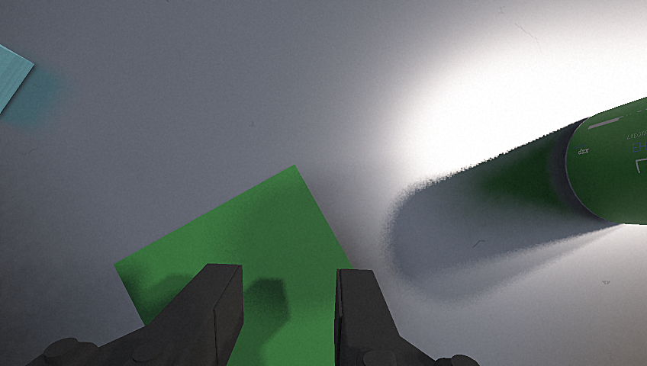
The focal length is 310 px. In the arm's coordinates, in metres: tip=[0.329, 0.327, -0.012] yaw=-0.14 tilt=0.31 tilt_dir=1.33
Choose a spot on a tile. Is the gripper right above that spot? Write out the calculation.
Tile: pixel (274, 271)
Going straight down, the gripper lands at: (297, 268)
Gap right in the picture ~ -0.010 m
Gap up in the picture ~ -0.001 m
Picture right, in the arm's axes = (cos(yaw), sin(yaw)) = (cos(-0.14), sin(-0.14)) = (0.990, -0.140)
Picture up, in the arm's axes = (-sin(yaw), cos(yaw)) = (0.140, 0.990)
Move = gap right * picture right + gap up * picture up = -0.010 * (0.990, -0.140) + (-0.001) * (0.140, 0.990) = (-0.010, 0.000) m
Goal = tip + move = (0.329, 0.327) + (-0.010, 0.000) = (0.319, 0.327) m
Distance to move = sqrt((-0.010)**2 + 0.000**2) = 0.010 m
Lined up (within 0.02 m)? 0.010 < 0.02, so yes
